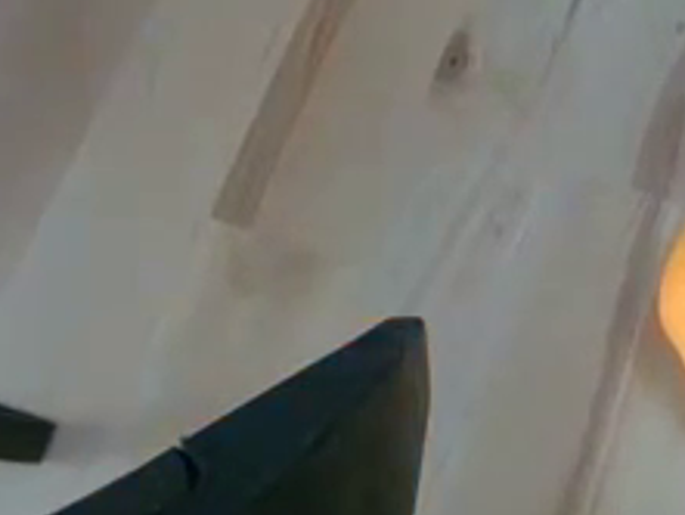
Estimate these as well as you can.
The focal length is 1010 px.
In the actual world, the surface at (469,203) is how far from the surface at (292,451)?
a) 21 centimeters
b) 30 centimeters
a

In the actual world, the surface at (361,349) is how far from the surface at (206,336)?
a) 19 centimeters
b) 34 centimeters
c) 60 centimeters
a

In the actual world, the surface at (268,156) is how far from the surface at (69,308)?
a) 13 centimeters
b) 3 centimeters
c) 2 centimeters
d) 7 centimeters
d

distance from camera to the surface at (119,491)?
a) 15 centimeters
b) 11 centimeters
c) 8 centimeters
c

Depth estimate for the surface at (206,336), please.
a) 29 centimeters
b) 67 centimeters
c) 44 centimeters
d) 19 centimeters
a

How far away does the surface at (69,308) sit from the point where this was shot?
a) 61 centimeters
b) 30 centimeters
b

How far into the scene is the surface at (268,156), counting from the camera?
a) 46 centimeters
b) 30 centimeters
b

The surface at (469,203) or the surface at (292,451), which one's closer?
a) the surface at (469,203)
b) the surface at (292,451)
b

